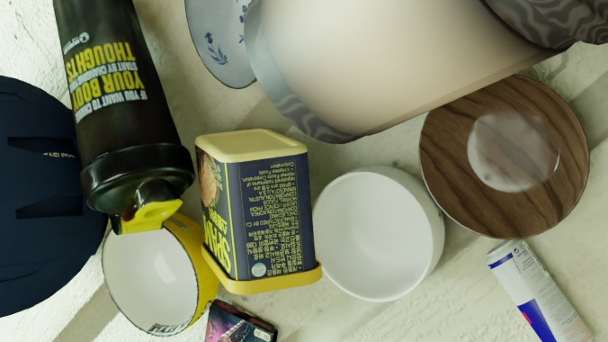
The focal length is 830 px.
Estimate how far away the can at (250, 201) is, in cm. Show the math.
Edges: (246, 129), (266, 292)
Real size ≈ 13.1 cm
Apparent size = √((266 - 246)² + (292 - 129)²) = 164 px
Depth = focal length · real size / apparent size = 830 · 13.1 / 164 = 66.3 cm
